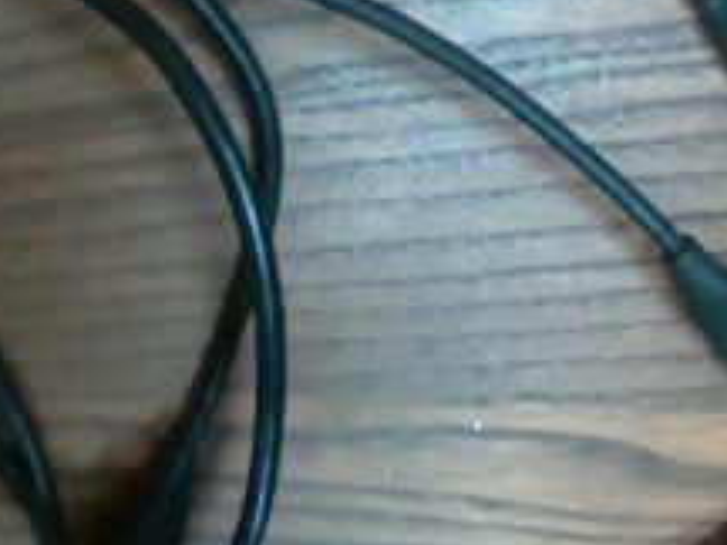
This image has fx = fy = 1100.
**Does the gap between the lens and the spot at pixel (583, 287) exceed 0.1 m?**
Yes.

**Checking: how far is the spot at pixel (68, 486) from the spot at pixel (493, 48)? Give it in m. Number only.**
0.113

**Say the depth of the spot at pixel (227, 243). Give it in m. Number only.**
0.202

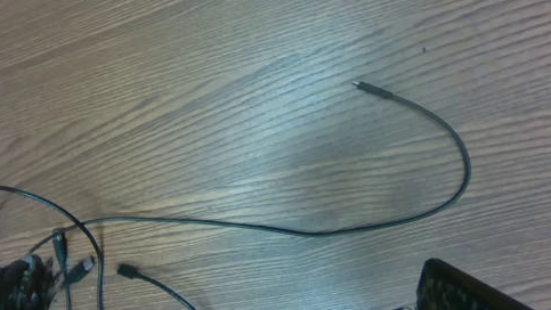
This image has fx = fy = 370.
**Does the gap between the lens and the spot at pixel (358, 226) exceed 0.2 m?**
Yes.

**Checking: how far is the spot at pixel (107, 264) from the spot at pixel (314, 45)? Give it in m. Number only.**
0.352

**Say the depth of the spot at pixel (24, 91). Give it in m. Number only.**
0.432

